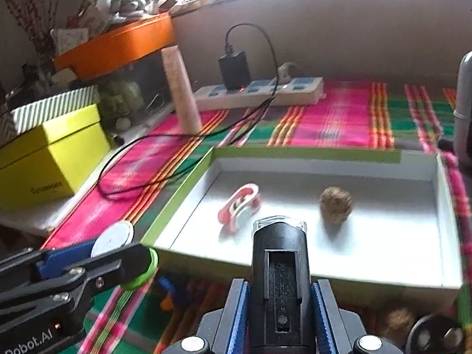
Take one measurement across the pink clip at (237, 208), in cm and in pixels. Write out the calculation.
Real size ≈ 4.7 cm
Edge pixels: (223, 224), (258, 188)
Size in the image = sqrt((258 - 223)^2 + (224 - 188)^2) = 50 px
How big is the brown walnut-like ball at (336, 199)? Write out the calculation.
Real size ≈ 3.1 cm
Edge pixels: (336, 186), (336, 224)
Size in the image = 224 - 186 = 38 px
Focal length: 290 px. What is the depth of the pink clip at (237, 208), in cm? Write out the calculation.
Depth = focal length * real size / size in the image = 290 * 4.7 / 50 = 27.3 cm
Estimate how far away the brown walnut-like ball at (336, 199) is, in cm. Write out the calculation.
Depth = focal length * real size / size in the image = 290 * 3.1 / 38 = 23.7 cm
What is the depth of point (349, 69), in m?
0.537
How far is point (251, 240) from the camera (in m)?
0.253
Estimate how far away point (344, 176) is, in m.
0.292
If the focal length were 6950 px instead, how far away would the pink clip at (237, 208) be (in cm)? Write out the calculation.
Depth = focal length * real size / size in the image = 6950 * 4.7 / 50 = 653.3 cm
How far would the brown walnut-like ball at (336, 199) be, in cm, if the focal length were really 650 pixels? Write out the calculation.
Depth = focal length * real size / size in the image = 650 * 3.1 / 38 = 53.0 cm
